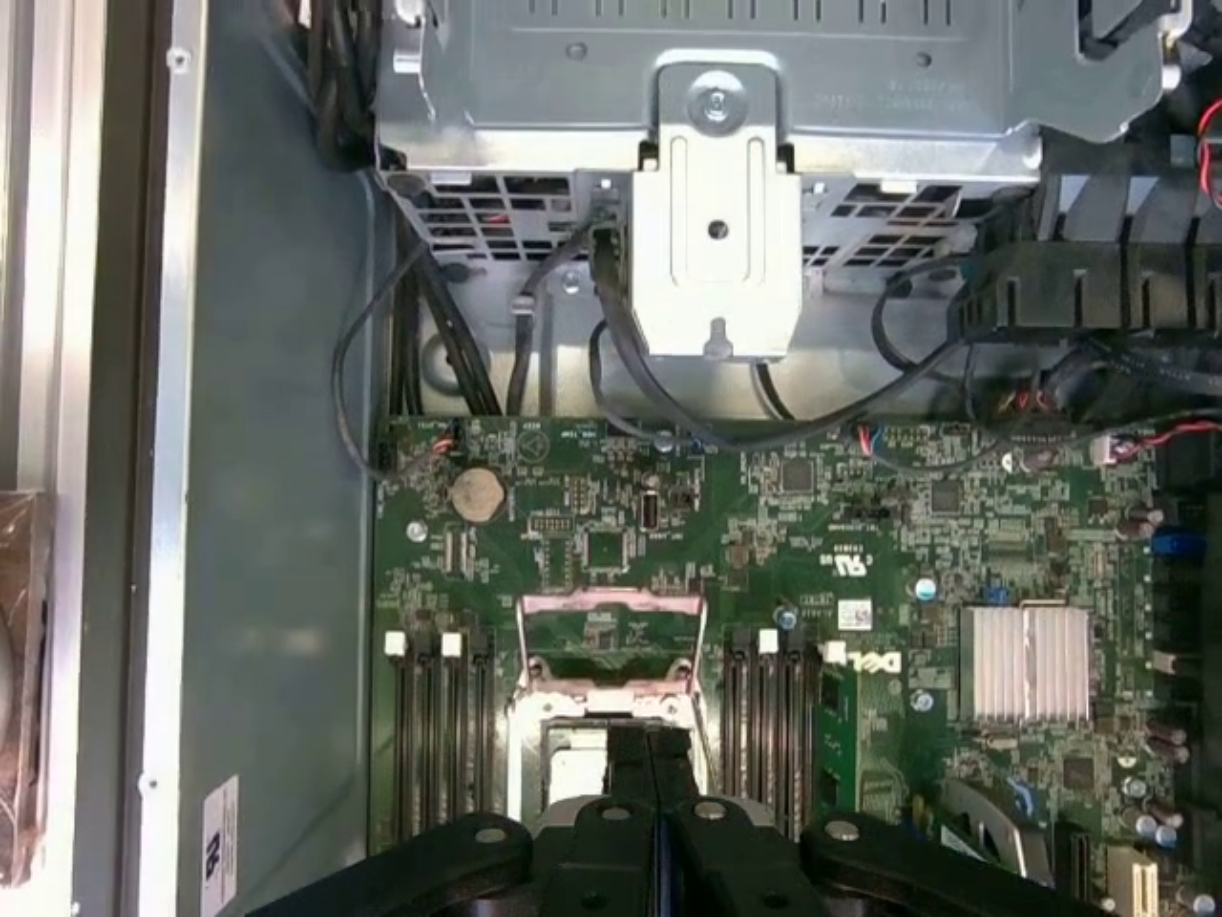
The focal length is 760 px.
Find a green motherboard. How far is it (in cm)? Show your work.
Pixel: (804, 602)
Opposite edges: (376, 630), (1148, 666)
Size in the image = √((1148 - 376)² + (666 - 630)²) = 773 px
Actual size ≈ 29.8 cm
Distance = focal length × actual size / size in the image = 760 × 29.8 / 773 = 29.3 cm
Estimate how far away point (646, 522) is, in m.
0.278
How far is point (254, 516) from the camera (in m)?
0.189
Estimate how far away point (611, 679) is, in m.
0.287
